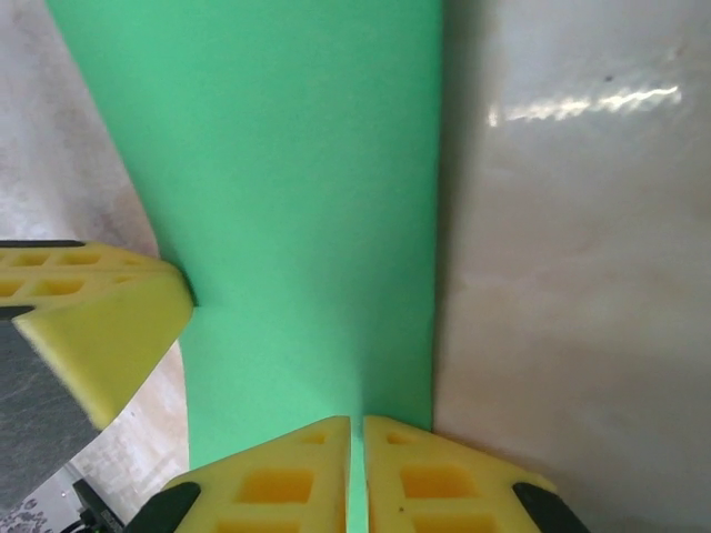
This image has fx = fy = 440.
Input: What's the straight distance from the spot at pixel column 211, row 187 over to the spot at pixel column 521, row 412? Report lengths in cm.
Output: 7.9cm
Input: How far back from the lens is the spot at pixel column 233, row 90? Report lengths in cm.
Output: 8.4cm
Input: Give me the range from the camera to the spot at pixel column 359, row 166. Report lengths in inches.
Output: 2.8in
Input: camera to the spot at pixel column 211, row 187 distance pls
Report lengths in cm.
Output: 10.0cm
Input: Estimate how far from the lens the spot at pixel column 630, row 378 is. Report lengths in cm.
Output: 5.5cm
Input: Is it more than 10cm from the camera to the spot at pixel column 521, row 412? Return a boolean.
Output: false
